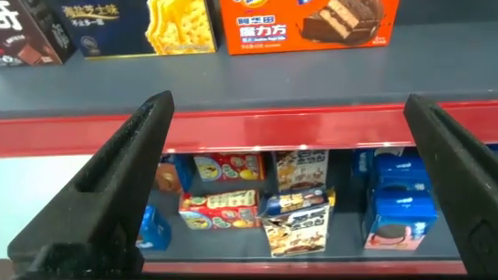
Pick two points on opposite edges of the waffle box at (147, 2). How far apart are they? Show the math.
True size ~ 16.8 cm
Edges: (51, 7), (210, 0)
Size in the image = sqrt((210 - 51)**2 + (7 - 0)**2) = 159 px
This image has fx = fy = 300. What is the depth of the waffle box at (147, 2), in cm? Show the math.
Depth = focal length * true size / size in the image = 300 * 16.8 / 159 = 31.7 cm
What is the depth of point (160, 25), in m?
0.32
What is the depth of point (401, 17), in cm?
37.1
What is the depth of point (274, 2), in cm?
29.2
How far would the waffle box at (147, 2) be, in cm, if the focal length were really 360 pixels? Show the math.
Depth = focal length * true size / size in the image = 360 * 16.8 / 159 = 38.0 cm
